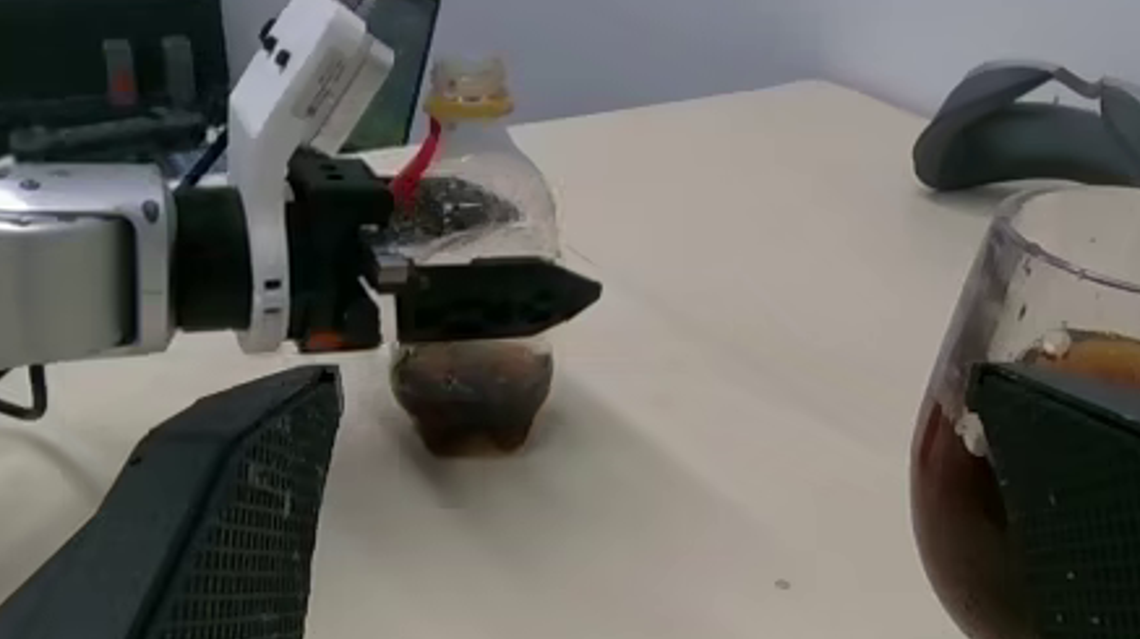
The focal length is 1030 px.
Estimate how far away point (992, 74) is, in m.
0.614
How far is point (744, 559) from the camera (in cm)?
36.1
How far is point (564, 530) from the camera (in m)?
0.373
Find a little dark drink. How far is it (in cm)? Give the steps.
Position in the image: (470, 402)
Edge pixels: (395, 397), (546, 397)
Apparent span = 546 − 395 = 151 px
True span ≈ 5.8 cm
Depth = focal length × true span ÷ apparent span = 1030 × 5.8 ÷ 151 = 39.6 cm
